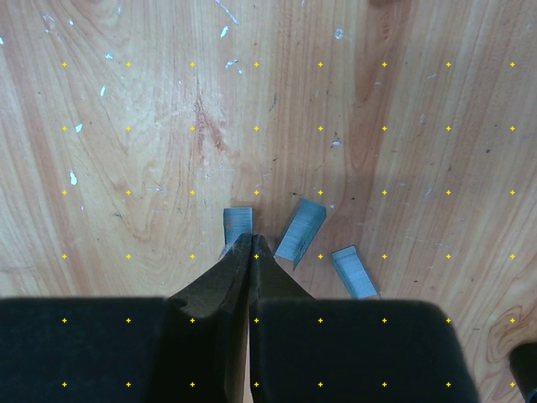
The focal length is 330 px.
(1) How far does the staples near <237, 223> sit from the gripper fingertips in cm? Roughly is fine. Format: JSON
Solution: {"answer_cm": 1}
